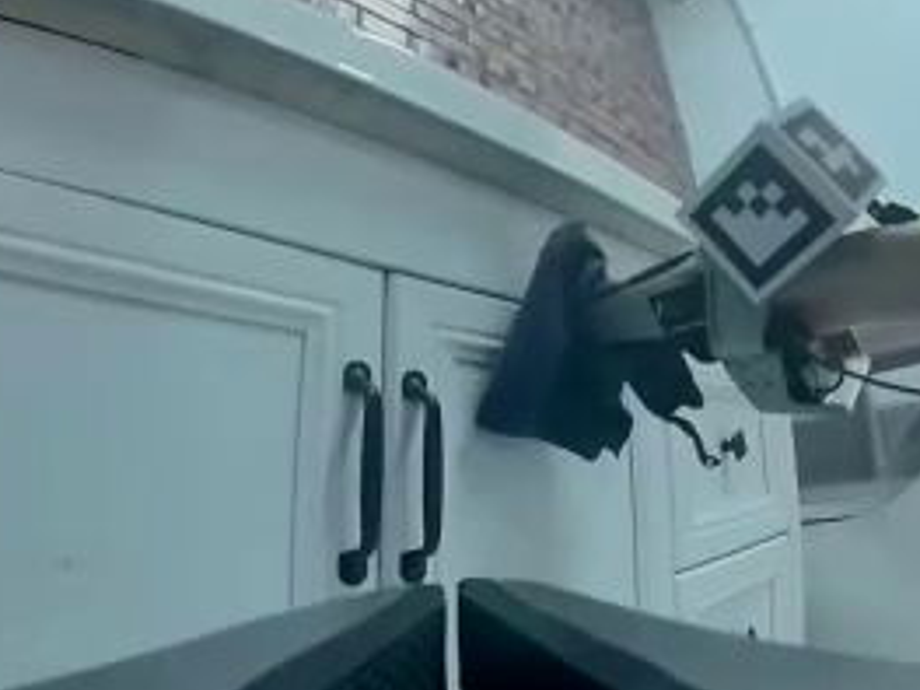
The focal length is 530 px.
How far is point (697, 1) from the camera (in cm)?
199.1
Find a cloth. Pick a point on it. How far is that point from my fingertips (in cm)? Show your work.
Where the fingertips would meet: at (481, 559), depth: about 11.0 cm
Cloth: at (557, 383), depth: about 35.0 cm
Forward = object depth - fingertip depth = 35.0 - 11.0 = 24.0 cm
Right of the fingertips: about 6.8 cm
Down from the fingertips: about -0.9 cm
Straight-line distance = sqrt(forward^2 + right^2 + down^2) = sqrt(24.0^2 + 6.8^2 + (-0.9)^2) = 25.0 cm
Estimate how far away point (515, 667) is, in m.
0.084
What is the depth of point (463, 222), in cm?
39.1
